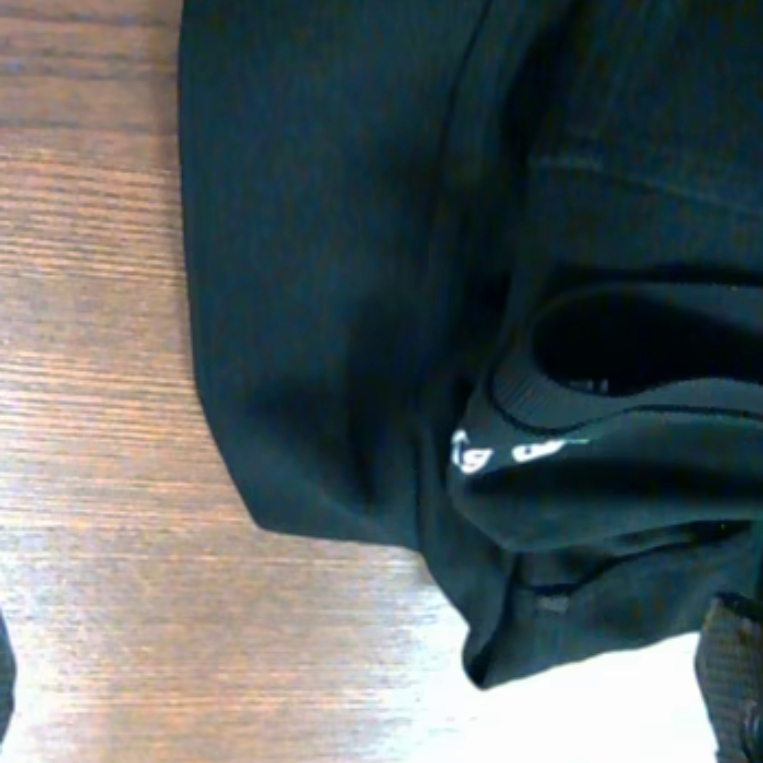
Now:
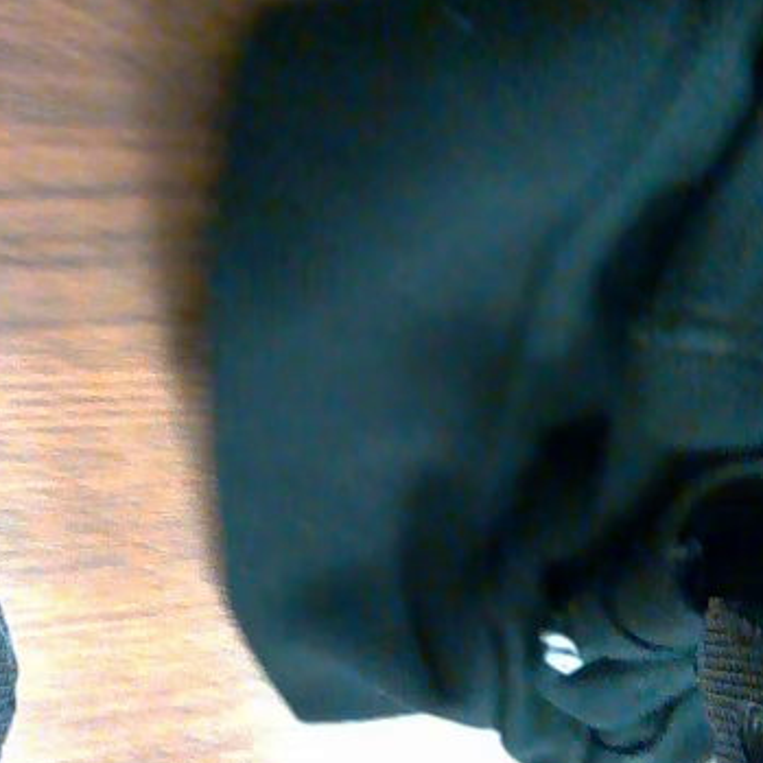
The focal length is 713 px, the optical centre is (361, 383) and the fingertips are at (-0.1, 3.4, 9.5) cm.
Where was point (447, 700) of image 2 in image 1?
[375, 508]
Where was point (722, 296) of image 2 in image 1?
[594, 115]
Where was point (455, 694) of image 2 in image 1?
[382, 500]
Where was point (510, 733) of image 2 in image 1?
[430, 550]
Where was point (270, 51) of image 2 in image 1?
out of view
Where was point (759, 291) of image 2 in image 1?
[626, 113]
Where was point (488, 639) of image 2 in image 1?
[410, 450]
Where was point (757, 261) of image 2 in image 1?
[623, 83]
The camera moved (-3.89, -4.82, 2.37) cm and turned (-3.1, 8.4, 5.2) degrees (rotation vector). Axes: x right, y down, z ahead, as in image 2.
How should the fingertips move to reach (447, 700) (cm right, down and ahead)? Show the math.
Match in image 1: (375, 508)
Lens distortion: small
Corrected for the turn = (375, 508) rotated by (3.1, -8.4, -5.2) degrees = (280, 472)
Parallax in y = 472 − 700 = -228 px
Pixels from centre = 472 − 383 = 89 px
Depth = (focal length × move down − pixels from centre × move ahead) / parallax = (713 × (-4.82) − 89 × 2.37) / (-228) = (-3436.66 − 210.93) / (-228) = -3647.59 / (-228) = 16.0 cm
Right of the camera = (x − centre x) × depth / focal length = (447 − 361) × 16.0 / 713 = 1.9 cm
Down from the camera = (y − centre y) × depth / focal length = (700 − 383) × 16.0 / 713 = 7.1 cm
From the fingertips = (right, down, depth) − fingertips = (1.9, 7.1, 16.0) − (-0.1, 3.4, 9.5) = (2.0, 3.7, 6.5) cm
Between the fingers? no
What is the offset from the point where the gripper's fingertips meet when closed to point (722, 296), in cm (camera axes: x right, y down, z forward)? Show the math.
Match in image 1: (594, 115)
Lens distortion: small
Corrected for the turn = (594, 115) rotated by (3.1, -8.4, -5.2) degrees = (461, 65)
Parallax in x = 461 − 722 = -261 px
Pixels from centre = 461 − 361 = 100 px
Depth = (focal length × move right − pixels from centre × move ahead) / parallax = (713 × (-3.89) − 100 × 2.37) / (-261) = (-2773.57 − 237) / (-261) = -3010.57 / (-261) = 11.5 cm
Right of the camera = (x − centre x) × depth / focal length = (722 − 361) × 11.5 / 713 = 5.8 cm
Down from the camera = (y − centre y) × depth / focal length = (296 − 383) × 11.5 / 713 = -1.4 cm
From the fingertips = (right, down, depth) − fingertips = (5.8, -1.4, 11.5) − (-0.1, 3.4, 9.5) = (5.9, -4.8, 2.0) cm
Between the fingers? no
